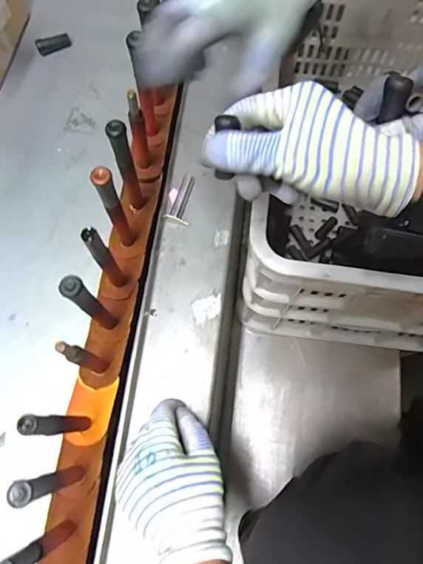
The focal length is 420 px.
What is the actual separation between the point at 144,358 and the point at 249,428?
24.3 centimetres

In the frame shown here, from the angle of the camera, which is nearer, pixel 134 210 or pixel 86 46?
pixel 134 210

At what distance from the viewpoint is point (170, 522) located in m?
0.37

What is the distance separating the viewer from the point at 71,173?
1.856 ft

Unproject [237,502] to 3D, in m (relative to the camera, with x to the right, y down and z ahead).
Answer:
(0.036, 0.315, 0.598)

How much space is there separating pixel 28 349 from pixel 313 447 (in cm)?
42.5

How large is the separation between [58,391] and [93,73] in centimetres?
45.9

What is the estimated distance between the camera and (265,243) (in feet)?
1.35

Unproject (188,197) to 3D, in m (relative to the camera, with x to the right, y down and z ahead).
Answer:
(-0.029, -0.110, 0.545)

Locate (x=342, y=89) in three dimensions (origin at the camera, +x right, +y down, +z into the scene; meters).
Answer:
(0.253, -0.370, 0.806)

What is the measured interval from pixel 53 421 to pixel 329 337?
44.7cm

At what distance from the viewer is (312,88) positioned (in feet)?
0.98

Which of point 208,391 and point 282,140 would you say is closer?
point 282,140

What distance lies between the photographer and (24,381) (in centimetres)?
48.4

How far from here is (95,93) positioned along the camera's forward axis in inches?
24.00

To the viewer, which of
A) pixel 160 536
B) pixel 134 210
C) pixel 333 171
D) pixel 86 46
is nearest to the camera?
pixel 333 171

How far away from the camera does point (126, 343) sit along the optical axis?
482 mm

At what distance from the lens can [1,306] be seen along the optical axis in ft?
1.67

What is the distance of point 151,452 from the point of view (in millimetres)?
379

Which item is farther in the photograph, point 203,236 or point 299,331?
point 299,331

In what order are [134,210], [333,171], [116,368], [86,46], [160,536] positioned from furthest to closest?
[86,46] → [134,210] → [116,368] → [160,536] → [333,171]

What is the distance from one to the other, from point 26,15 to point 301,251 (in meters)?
0.57

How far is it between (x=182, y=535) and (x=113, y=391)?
0.525ft
